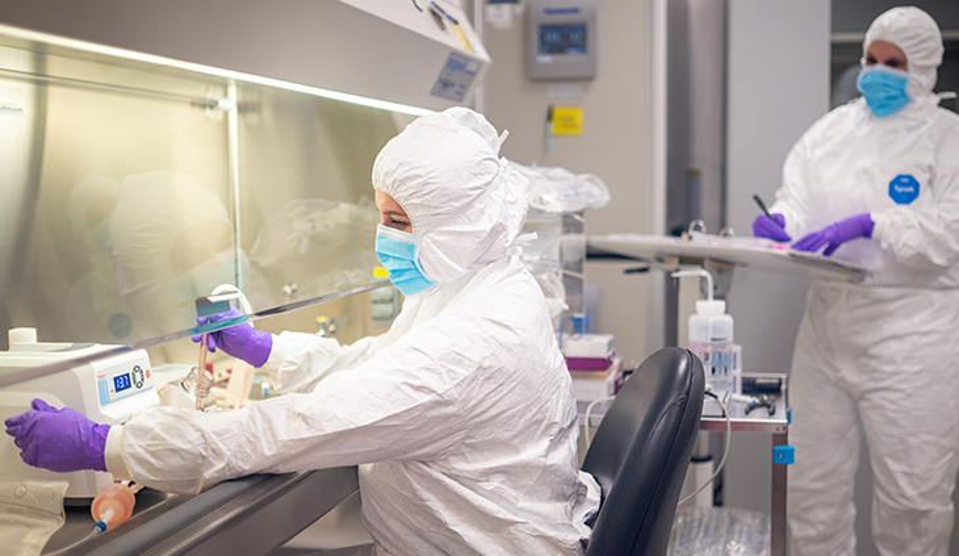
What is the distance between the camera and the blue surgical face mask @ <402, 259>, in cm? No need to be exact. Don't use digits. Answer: one hundred eighty-five centimetres
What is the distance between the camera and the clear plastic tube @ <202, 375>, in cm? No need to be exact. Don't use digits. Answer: one hundred eighty-nine centimetres
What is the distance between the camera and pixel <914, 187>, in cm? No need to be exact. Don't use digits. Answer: two hundred sixty-two centimetres
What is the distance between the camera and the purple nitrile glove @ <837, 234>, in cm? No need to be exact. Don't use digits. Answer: two hundred sixty centimetres
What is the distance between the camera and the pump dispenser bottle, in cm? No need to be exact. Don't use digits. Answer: two hundred thirty-two centimetres
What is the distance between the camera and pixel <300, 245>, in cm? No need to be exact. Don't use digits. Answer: two hundred ten centimetres
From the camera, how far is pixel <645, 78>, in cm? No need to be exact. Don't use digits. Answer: three hundred eleven centimetres
